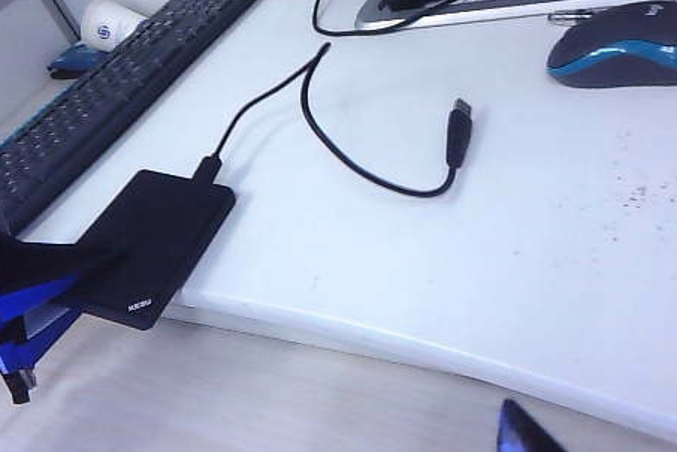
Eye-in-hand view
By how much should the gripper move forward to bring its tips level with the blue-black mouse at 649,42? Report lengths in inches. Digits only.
12.0
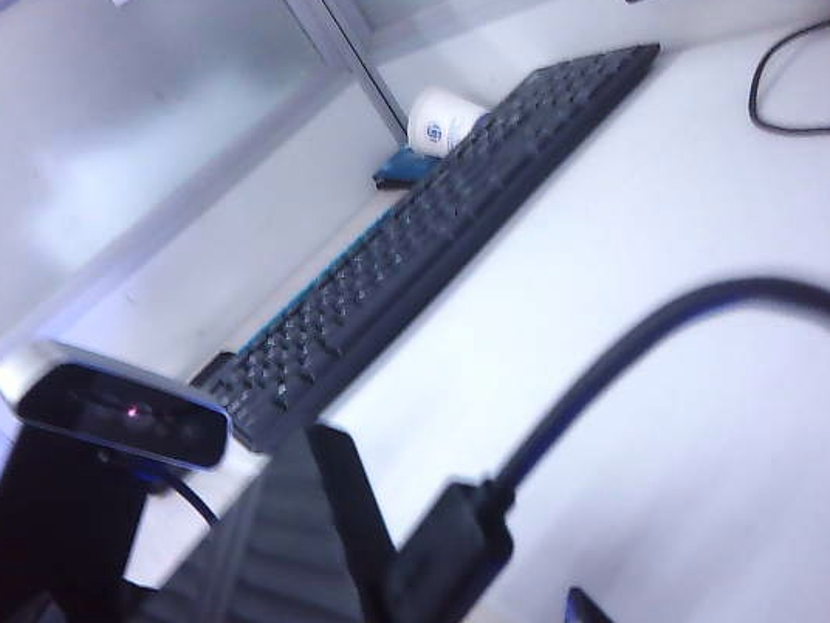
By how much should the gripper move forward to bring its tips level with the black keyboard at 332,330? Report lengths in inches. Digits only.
13.7
